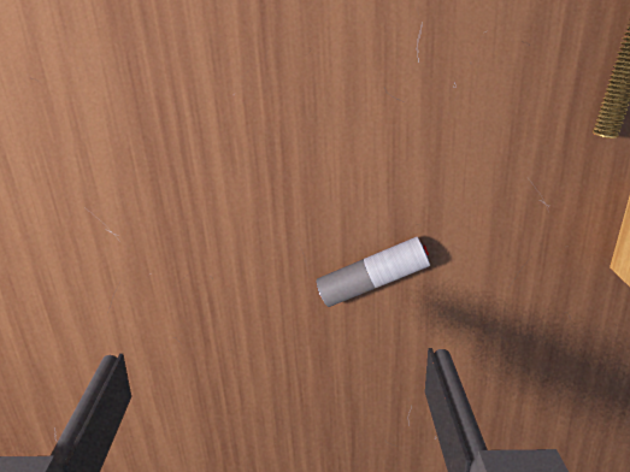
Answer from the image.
depth of the battery at (372, 271): 0.24 metres
point-to-point distance the battery at (372, 271)–pixel (241, 95): 0.09 metres
distance camera to pixel (16, 58): 0.21 metres
lens-to-pixel (582, 348) distance: 0.28 metres
pixel (206, 188) depth from viewpoint: 0.24 metres
